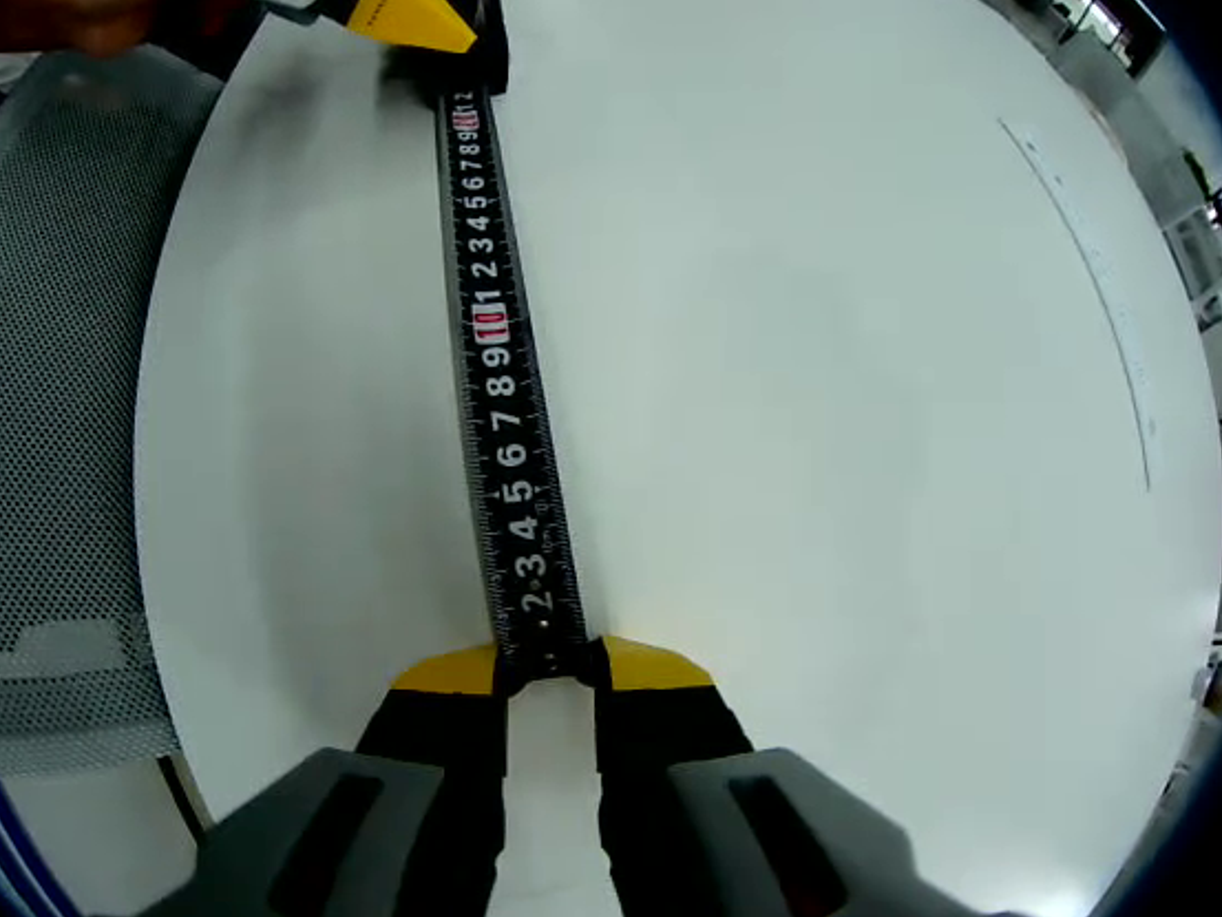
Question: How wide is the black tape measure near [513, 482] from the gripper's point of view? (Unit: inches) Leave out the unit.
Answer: 0.9

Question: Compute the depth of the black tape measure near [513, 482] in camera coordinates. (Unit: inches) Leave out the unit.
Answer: 4.8

